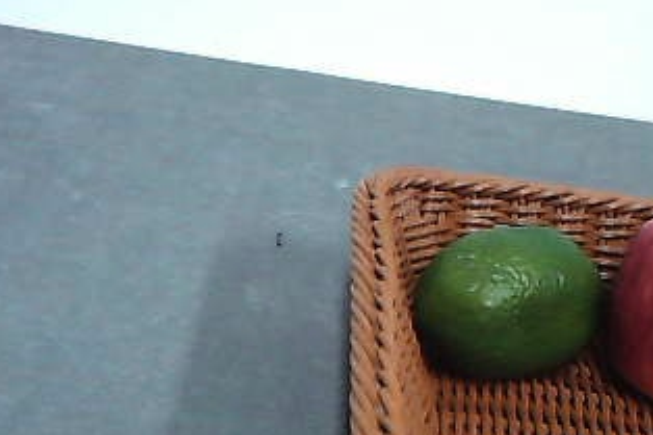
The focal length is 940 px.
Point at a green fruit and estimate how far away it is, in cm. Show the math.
Pixel: (510, 296)
Edges: (414, 308), (599, 297)
Size in the image = √((599 - 414)² + (308 - 297)²) = 185 px
Actual size ≈ 7.1 cm
Depth = focal length × actual size / size in the image = 940 × 7.1 / 185 = 36.1 cm
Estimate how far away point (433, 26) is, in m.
0.70
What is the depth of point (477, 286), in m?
0.34
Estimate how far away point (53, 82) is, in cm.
61.2
